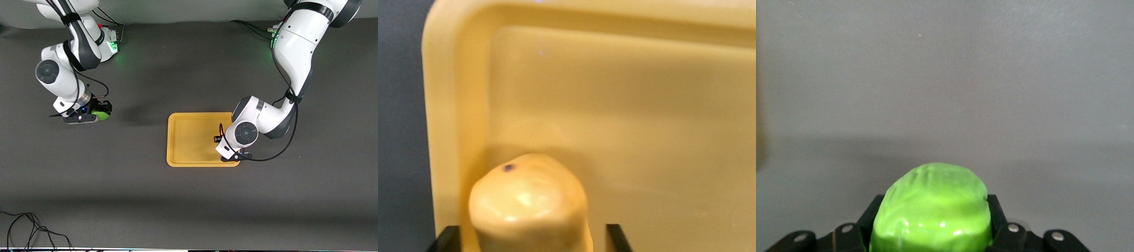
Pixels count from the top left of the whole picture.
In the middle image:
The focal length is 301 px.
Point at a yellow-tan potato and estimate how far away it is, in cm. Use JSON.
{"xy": [532, 222], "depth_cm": 14.4}
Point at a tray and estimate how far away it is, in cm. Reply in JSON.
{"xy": [675, 101], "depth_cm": 17.2}
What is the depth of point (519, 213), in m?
0.143
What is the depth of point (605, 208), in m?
0.198
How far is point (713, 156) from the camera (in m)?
0.186
